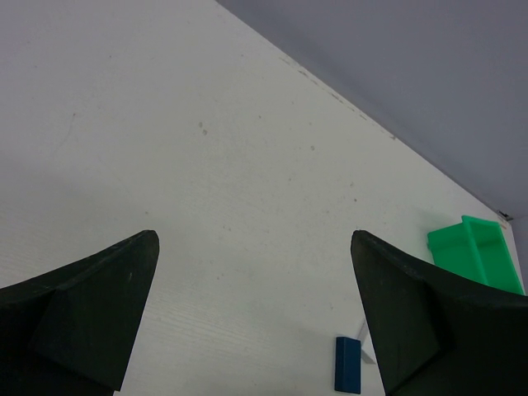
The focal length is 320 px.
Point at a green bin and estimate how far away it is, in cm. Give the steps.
Position in the image: (470, 249)
Opposite edges: (427, 235), (510, 259)
Size in pixels = sqrt((510 - 427)^2 + (259 - 235)^2) = 86 px
Real size ≈ 15.3 cm
Distance = focal length * real size / size in pixels = 320 * 15.3 / 86 = 56.9 cm
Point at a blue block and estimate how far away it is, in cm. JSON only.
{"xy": [347, 383], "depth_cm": 37.3}
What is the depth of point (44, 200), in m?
0.285
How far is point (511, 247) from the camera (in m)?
0.806
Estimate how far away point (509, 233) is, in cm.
83.5
